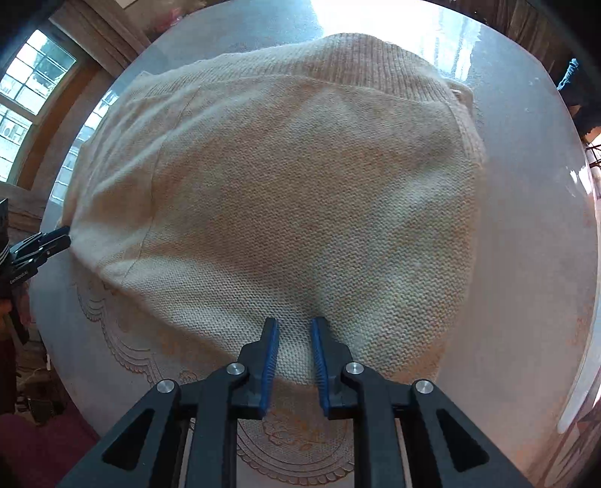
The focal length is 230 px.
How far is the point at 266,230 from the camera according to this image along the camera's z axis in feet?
0.420

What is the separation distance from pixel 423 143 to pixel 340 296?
0.351 ft

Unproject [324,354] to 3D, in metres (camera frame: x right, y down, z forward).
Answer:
(0.012, 0.038, 0.089)

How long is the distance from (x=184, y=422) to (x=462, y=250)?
0.138m

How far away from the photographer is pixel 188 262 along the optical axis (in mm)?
137

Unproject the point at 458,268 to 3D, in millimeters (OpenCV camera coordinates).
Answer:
(77, 3, 89)

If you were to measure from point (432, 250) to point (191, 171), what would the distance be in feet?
0.524

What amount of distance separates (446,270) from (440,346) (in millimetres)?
37

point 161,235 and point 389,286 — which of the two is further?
point 161,235

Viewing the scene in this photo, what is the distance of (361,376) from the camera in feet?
0.242

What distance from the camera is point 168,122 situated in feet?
0.525

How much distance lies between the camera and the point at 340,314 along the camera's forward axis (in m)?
0.112

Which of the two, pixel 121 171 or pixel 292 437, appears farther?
pixel 121 171

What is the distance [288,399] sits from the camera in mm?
116

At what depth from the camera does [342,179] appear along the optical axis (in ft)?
0.404

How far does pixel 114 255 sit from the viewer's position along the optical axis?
0.151 metres

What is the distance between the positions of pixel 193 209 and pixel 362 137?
0.118 metres

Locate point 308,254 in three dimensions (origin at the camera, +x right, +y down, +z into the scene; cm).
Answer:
(0.7, -0.3, 12.3)

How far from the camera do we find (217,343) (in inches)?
4.65

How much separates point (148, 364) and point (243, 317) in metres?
0.107
